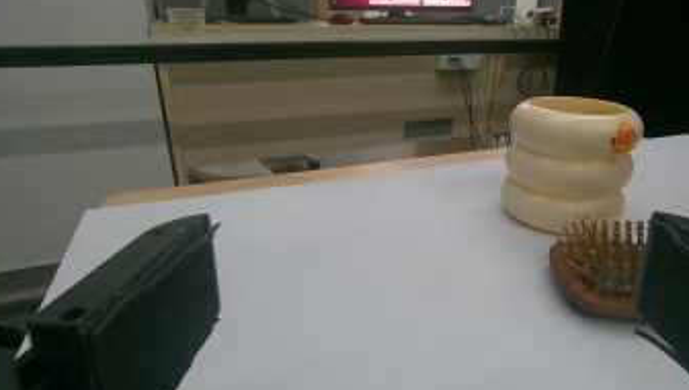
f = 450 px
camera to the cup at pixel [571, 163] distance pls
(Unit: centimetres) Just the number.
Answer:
33
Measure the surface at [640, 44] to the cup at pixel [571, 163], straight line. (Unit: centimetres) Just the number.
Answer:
139
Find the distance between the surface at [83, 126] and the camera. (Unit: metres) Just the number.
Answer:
1.31
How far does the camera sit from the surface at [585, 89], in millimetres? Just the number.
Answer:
1428
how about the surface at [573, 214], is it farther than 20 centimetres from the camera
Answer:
Yes
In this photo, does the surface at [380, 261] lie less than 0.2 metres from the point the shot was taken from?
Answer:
No
